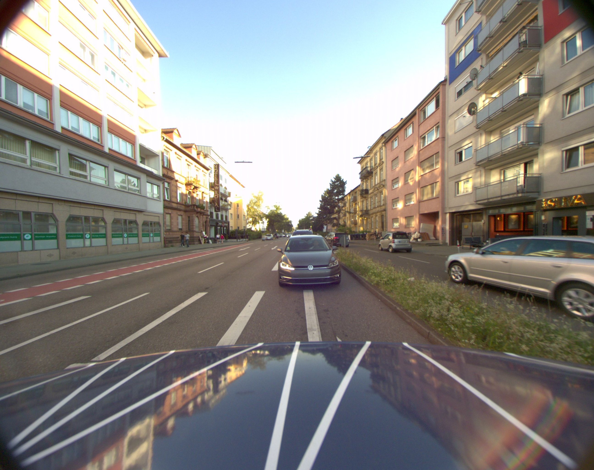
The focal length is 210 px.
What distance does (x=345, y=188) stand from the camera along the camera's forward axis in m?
48.5

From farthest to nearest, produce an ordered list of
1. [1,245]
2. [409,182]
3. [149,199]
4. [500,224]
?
[409,182] → [149,199] → [500,224] → [1,245]

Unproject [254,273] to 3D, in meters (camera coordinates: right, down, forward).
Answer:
(-1.86, 1.54, 8.85)

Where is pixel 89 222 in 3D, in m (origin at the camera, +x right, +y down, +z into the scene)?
(-15.65, -1.07, 15.63)

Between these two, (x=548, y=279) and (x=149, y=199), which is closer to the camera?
(x=548, y=279)

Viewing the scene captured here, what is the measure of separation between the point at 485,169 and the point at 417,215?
9608 mm

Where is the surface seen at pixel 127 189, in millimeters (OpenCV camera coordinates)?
(-15382, -4327, 18789)

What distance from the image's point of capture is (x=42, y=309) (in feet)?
17.2

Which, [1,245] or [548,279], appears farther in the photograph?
[1,245]

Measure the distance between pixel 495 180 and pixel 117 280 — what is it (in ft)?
77.5

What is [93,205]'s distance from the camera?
614 inches

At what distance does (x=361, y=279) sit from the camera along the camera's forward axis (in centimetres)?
691

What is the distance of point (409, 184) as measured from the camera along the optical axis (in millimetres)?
26476

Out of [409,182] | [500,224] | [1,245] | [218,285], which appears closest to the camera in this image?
[218,285]

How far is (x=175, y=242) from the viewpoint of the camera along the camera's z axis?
26.6 m

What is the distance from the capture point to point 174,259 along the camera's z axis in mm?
15191

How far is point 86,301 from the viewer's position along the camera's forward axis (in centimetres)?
572

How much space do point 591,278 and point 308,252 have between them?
22.1 ft

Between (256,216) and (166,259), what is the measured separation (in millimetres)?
42600

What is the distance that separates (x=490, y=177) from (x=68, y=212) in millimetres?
30182

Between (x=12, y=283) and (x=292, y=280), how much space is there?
39.5 ft

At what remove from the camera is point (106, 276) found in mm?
9423

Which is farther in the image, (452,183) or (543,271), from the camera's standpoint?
(452,183)
